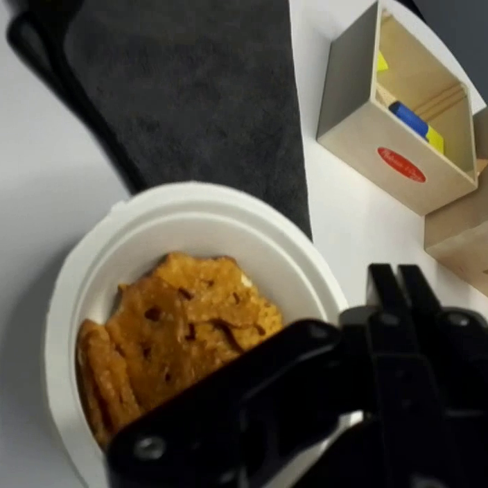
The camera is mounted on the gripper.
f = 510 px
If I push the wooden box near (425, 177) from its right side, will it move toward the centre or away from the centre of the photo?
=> Toward the centre
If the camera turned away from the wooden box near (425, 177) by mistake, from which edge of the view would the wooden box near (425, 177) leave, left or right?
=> Right
